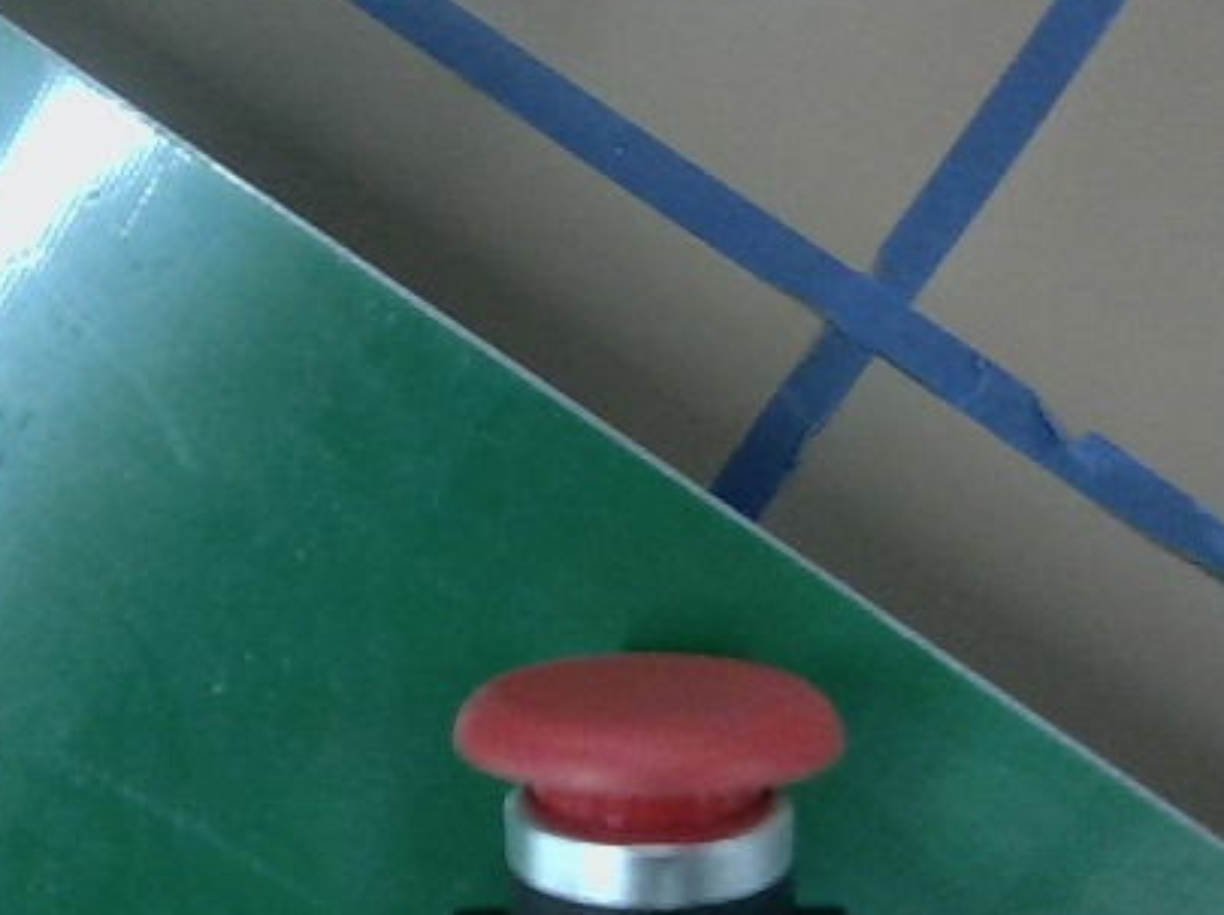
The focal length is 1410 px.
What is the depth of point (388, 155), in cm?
24.2
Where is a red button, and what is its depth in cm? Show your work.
Position in the image: (633, 747)
Endpoints: (457, 747), (841, 747)
Size in pixels = 841 - 457 = 384 px
Physical size: about 4.3 cm
Depth = focal length * physical size / size in pixels = 1410 * 4.3 / 384 = 15.8 cm
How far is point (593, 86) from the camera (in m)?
0.240
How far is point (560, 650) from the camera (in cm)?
17.2
